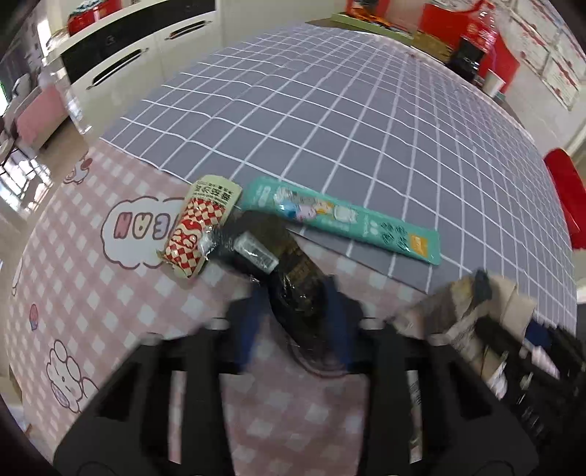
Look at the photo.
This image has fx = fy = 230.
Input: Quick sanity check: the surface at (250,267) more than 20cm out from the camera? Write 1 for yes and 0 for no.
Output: 0
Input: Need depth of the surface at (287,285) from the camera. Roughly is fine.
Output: 10cm
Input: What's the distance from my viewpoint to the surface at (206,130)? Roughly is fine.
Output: 18cm
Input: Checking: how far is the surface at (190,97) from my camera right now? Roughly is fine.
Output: 21cm
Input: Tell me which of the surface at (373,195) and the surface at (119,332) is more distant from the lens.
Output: the surface at (373,195)
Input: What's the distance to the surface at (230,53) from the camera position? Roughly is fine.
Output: 28cm
